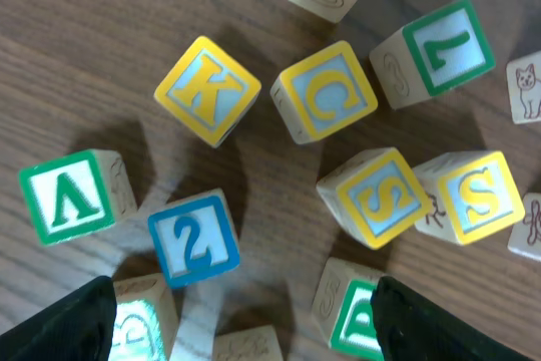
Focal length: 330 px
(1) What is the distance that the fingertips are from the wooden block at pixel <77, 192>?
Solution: Around 7.2cm
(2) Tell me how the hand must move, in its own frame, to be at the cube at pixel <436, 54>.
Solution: 7.6cm right; 6.1cm up; 6.3cm forward
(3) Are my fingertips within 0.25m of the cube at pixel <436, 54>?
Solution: Yep
